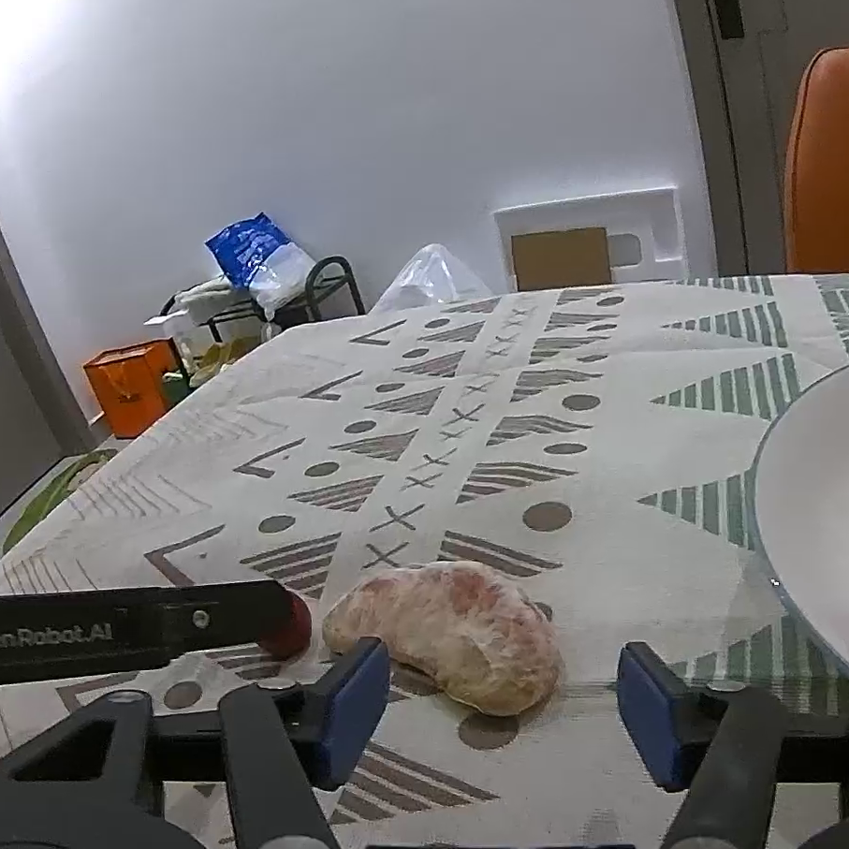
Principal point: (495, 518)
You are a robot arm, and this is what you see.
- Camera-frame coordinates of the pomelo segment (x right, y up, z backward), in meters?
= [-0.017, -0.047, -0.223]
